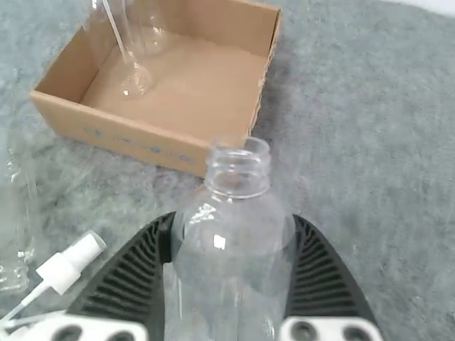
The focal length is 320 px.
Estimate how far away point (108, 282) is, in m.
0.091
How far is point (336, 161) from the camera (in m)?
0.289
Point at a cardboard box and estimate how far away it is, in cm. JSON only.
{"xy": [206, 96], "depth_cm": 31.3}
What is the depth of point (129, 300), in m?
0.086
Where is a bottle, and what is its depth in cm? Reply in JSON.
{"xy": [232, 241], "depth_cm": 11.8}
